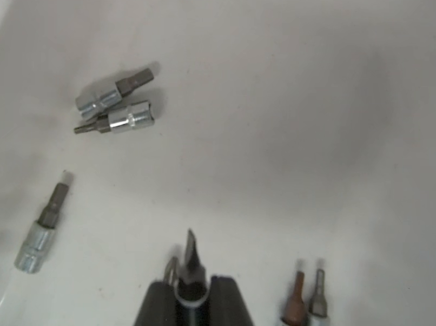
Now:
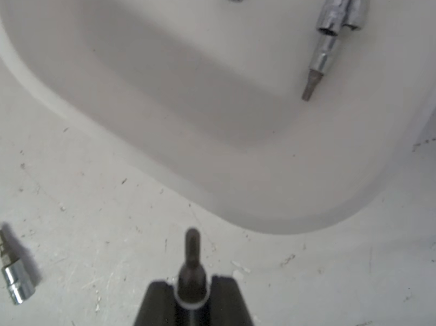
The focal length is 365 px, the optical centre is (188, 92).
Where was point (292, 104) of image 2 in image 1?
out of view
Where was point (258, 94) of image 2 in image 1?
out of view
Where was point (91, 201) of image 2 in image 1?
out of view
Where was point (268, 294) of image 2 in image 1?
out of view
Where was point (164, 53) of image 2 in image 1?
out of view
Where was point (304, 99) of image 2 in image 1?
out of view
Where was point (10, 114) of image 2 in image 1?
out of view
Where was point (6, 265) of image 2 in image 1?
out of view
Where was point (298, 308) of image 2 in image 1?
out of view
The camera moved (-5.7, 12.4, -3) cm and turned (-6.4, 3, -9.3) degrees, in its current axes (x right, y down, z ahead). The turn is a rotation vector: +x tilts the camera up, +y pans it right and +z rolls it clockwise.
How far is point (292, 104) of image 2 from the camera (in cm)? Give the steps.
Same point in image 1: out of view, so can't triangulate
Estimated depth ≈ 19.3 cm
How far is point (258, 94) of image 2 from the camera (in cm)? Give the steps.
Same point in image 1: out of view, so can't triangulate
Estimated depth ≈ 19.1 cm
